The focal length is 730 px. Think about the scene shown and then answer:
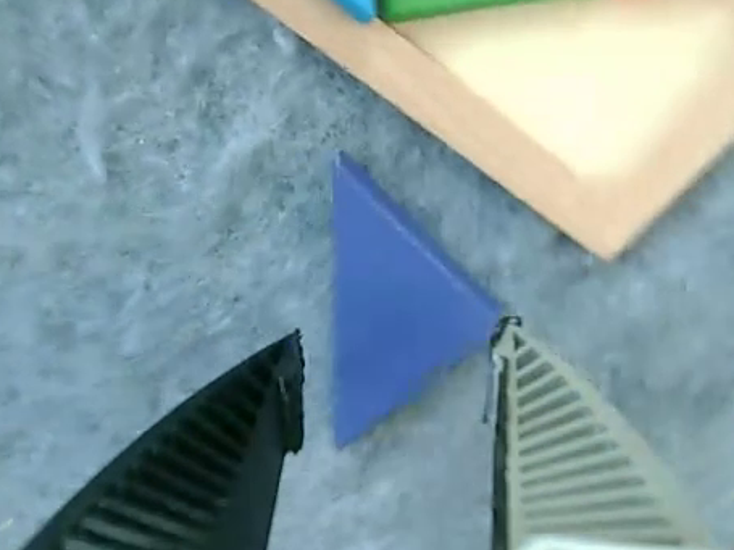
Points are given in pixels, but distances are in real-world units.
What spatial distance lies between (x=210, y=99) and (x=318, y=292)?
1.75 inches

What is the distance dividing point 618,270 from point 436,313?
0.124ft

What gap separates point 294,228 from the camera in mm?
144

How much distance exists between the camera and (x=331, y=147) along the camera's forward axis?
13.7cm

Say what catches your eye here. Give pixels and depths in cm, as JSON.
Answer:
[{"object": "blue triangle", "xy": [394, 299], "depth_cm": 14.4}]

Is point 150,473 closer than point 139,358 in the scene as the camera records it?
Yes

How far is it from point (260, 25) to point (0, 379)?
0.10 meters

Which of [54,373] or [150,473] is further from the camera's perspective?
[54,373]

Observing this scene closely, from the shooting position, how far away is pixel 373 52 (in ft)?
0.40

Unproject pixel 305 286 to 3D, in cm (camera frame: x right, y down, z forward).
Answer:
(-1.3, 0.2, 15.0)

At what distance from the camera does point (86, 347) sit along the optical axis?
157 millimetres

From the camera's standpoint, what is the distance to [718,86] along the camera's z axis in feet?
0.41

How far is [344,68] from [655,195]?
0.06 metres

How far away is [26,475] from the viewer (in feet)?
0.57

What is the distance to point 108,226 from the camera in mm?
144

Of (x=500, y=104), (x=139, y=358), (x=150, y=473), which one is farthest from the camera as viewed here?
(x=139, y=358)

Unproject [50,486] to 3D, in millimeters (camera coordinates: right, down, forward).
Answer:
(-76, 50, 174)

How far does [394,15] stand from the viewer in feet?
0.38
